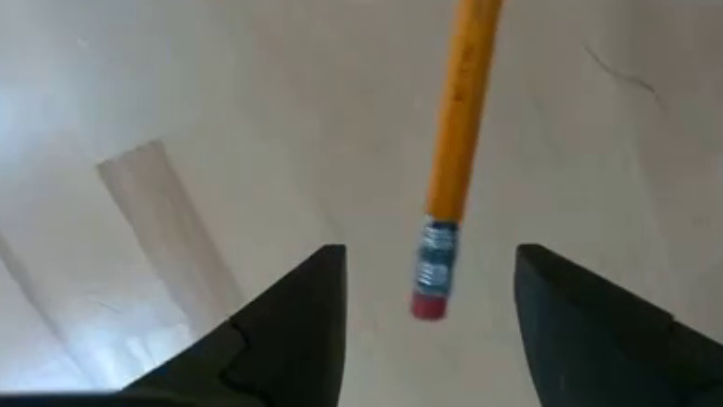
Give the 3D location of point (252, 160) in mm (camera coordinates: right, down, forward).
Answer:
(-28, -11, 156)

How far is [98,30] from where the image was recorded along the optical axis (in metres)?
0.152

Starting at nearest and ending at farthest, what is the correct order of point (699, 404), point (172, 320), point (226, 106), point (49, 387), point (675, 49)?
point (699, 404)
point (675, 49)
point (226, 106)
point (172, 320)
point (49, 387)

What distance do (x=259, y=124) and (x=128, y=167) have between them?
0.043 m

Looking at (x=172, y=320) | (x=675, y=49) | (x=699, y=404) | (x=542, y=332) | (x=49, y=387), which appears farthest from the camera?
(x=49, y=387)

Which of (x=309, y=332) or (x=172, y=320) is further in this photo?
(x=172, y=320)

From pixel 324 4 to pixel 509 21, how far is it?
4.2 cm

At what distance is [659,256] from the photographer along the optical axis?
0.141 meters

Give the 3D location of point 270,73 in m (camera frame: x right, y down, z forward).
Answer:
(-0.022, -0.032, 0.145)

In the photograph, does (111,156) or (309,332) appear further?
(111,156)

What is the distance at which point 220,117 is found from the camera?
153mm

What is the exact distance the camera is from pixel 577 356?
0.080 metres

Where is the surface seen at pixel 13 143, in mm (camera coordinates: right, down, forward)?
(-100, -17, 174)

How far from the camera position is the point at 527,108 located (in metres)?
0.133

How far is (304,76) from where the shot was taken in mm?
143

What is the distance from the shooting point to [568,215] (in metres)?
0.142

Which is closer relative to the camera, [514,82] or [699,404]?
[699,404]

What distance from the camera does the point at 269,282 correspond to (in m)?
0.172

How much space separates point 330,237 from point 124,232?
6.3 cm

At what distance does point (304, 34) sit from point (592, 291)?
88mm

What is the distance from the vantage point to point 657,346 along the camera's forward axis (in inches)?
2.66

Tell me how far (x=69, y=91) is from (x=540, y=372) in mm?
139

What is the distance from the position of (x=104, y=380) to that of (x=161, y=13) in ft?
0.417
